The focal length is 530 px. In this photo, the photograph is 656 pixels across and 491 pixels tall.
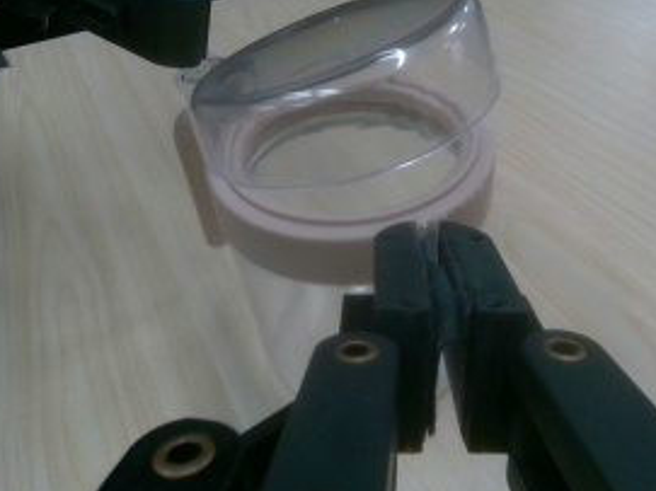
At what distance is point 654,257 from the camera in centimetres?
21.9

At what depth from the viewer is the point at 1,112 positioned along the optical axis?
14.10 inches

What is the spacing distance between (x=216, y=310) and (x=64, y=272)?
79mm

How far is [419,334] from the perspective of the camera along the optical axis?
7.3cm

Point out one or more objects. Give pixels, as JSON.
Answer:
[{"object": "clear domed lid", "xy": [352, 64]}]

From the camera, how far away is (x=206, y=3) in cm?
15.8

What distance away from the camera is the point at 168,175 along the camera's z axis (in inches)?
11.59

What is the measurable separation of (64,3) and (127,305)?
0.409 feet

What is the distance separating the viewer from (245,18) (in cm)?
43.2

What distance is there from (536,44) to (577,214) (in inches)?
7.14

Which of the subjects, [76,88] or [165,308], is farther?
[76,88]

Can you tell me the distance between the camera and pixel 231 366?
20.7 centimetres

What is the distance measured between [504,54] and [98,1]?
0.287 meters

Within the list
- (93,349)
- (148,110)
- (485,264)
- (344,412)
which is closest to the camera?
(344,412)

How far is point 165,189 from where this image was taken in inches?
11.27

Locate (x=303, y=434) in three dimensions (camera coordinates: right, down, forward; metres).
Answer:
(-0.002, 0.020, 0.056)

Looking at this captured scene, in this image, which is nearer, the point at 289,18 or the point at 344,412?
the point at 344,412

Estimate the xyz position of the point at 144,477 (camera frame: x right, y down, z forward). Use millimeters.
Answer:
(-18, 23, 54)
